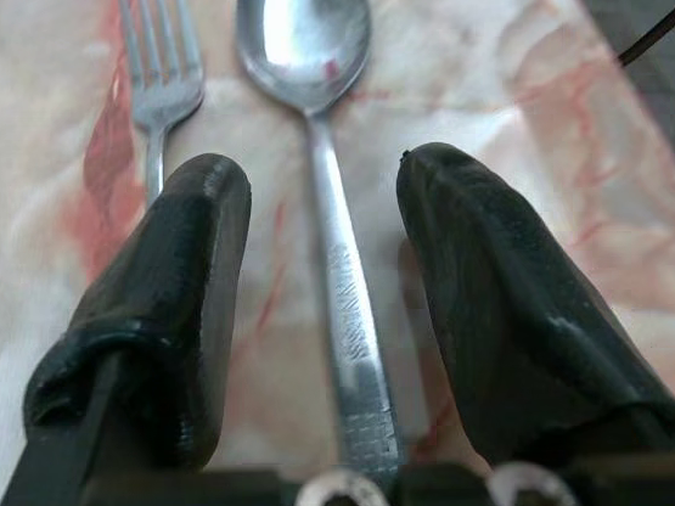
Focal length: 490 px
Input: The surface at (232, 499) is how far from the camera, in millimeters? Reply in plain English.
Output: Looking through the camera, the surface at (232, 499) is about 55 mm away.
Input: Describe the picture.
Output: Two black gripper fingers reach over a metal spoon, with a metal fork to the left, on a pale surface with reddish markings.
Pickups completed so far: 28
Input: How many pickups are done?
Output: 28 pickups have been completed so far.
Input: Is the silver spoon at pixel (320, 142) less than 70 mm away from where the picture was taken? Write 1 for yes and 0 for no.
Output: 0
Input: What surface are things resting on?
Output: They are resting on a cream-coloured, slightly wrinkled covering with reddish streaks.
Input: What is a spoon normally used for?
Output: A spoon is normally used for scooping, stirring or eating food.
